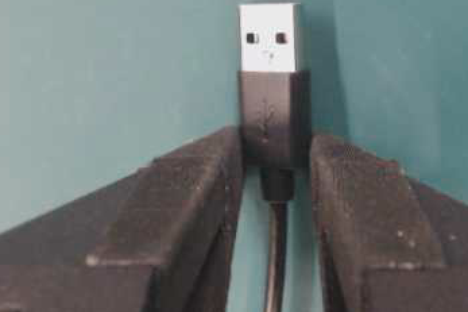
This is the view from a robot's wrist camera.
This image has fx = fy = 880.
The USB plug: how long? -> 33 millimeters.
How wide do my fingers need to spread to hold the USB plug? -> 15 millimeters.
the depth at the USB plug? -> 177 millimeters.
